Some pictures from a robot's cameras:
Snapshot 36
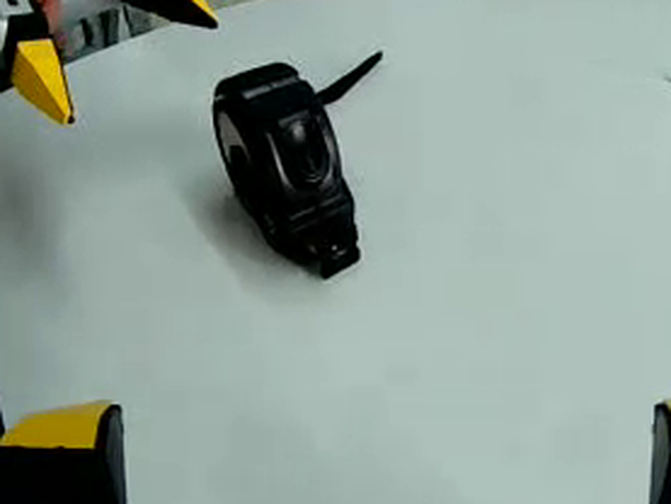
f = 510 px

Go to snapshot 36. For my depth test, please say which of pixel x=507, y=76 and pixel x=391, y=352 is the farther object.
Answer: Pixel x=507, y=76.
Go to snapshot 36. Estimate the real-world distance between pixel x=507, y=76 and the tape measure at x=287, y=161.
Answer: 267 mm.
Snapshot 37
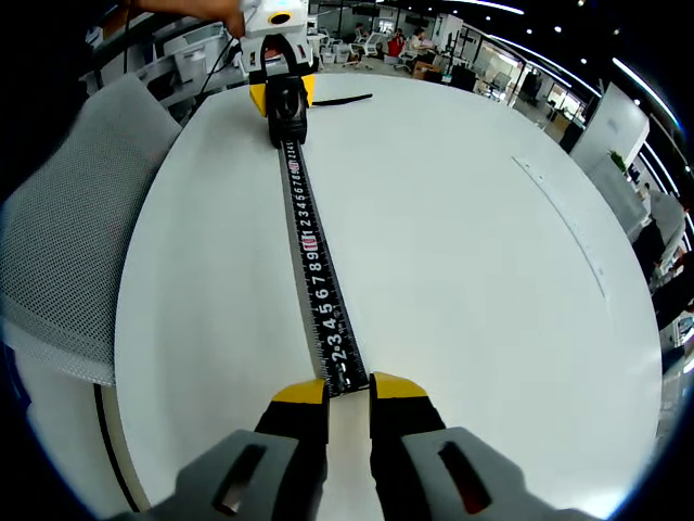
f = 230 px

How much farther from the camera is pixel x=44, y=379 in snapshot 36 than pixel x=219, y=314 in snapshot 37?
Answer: 83 mm.
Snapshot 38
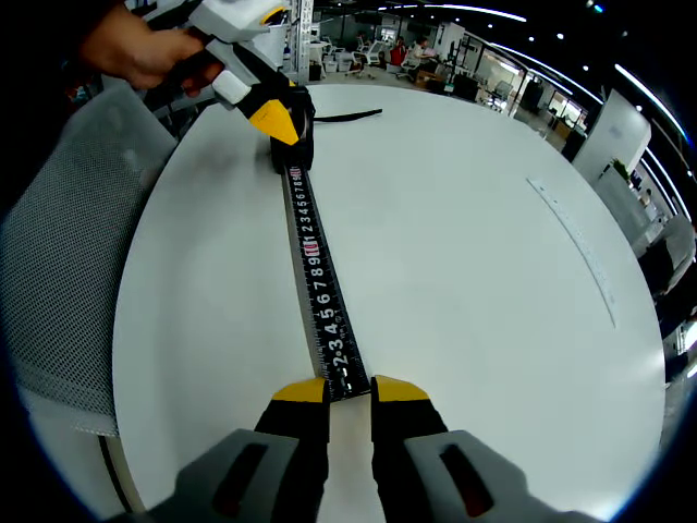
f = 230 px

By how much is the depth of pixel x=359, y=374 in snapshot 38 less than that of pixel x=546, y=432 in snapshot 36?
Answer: 78 mm.
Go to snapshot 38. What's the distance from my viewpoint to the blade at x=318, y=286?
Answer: 146 mm.
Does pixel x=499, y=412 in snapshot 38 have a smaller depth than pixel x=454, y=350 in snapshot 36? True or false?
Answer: True.
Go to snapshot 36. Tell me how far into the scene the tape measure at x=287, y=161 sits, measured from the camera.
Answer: 239 mm.
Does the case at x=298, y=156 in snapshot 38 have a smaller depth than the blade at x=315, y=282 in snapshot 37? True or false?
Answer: False.
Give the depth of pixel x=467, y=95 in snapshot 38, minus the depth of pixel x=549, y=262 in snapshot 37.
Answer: 2986 mm.
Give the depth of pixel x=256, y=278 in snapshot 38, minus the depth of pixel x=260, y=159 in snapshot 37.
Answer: -70 mm.
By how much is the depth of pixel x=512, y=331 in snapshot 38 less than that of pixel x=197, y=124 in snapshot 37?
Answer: 133 mm.
